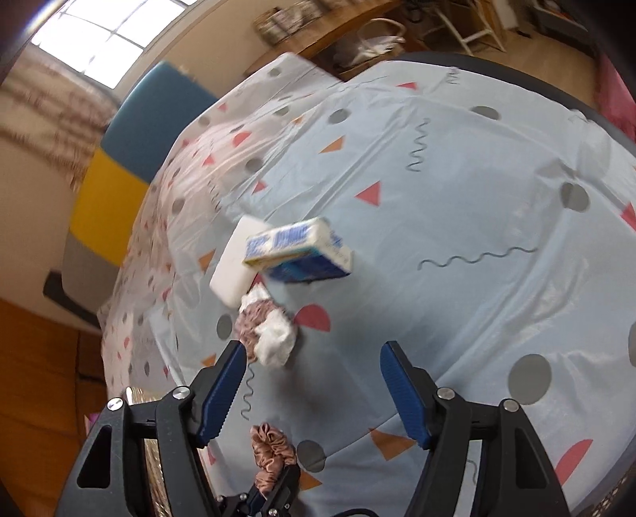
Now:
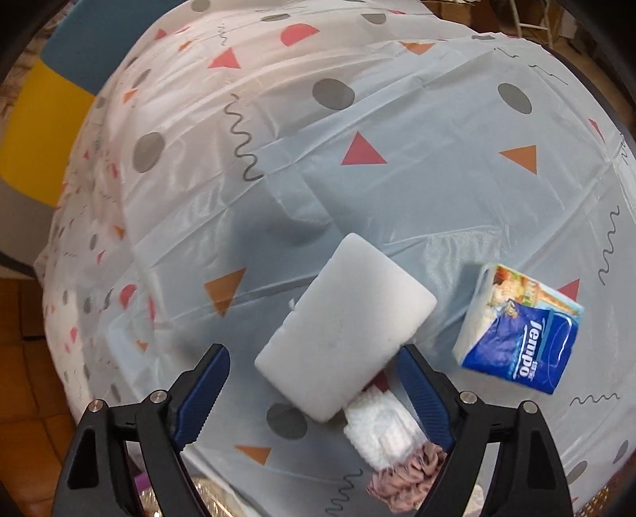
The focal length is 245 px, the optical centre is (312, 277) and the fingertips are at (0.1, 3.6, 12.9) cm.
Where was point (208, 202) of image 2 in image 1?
[201, 224]
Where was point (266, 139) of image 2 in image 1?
[224, 193]
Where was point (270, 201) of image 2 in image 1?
[224, 217]
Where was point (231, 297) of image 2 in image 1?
[208, 263]
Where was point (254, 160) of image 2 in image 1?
[219, 202]
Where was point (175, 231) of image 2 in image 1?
[187, 237]
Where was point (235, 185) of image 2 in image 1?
[212, 214]
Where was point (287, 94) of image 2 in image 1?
[234, 171]
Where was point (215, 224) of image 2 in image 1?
[204, 232]
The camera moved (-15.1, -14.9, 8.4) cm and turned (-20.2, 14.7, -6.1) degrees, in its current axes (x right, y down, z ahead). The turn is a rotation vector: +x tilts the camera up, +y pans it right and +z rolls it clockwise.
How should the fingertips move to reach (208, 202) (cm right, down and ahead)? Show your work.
Match in image 1: (201, 224)
Lens distortion: too large to triangulate
Estimated depth ~ 14.0 cm
Right of the camera ~ -6.6 cm
Down from the camera ~ -4.8 cm
From the fingertips = (right, down, depth) - fingertips = (-6.6, -4.8, 14.0) - (0.1, 3.6, 12.9) = (-6.7, -8.4, 1.1) cm
Is that point where the fingertips would close? no
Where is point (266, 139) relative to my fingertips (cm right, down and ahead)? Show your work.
Match in image 1: (224, 193)
Lens distortion: too large to triangulate
Estimated depth ~ 13.9 cm
Right of the camera ~ -3.0 cm
Down from the camera ~ -8.9 cm
From the fingertips = (right, down, depth) - fingertips = (-3.0, -8.9, 13.9) - (0.1, 3.6, 12.9) = (-3.1, -12.5, 1.0) cm
Is that point where the fingertips would close? no
